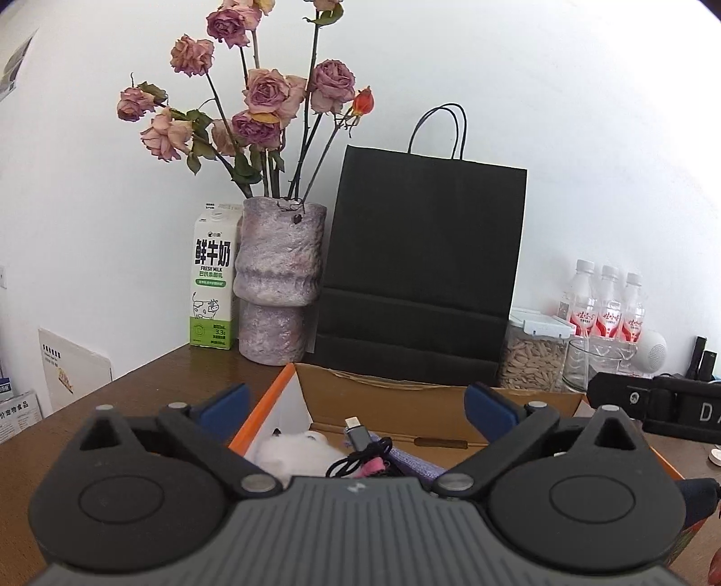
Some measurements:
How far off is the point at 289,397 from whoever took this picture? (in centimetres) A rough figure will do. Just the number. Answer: 29
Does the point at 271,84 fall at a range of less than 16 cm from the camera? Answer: No
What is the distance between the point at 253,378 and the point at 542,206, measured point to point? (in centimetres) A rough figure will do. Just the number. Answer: 53
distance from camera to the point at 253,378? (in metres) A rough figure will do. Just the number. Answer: 0.44
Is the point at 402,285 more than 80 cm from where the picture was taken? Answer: No
